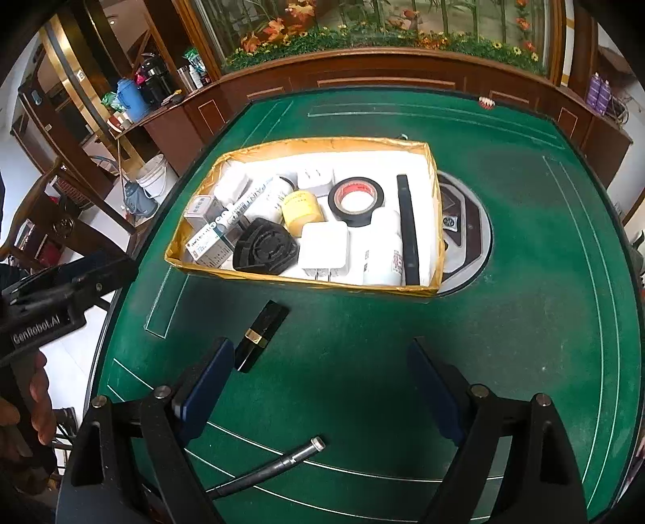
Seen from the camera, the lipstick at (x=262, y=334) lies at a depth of 0.214 m.
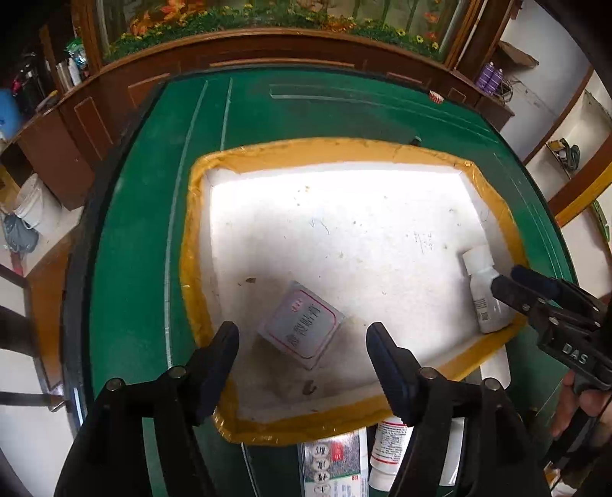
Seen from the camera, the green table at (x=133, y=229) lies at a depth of 0.177 m.
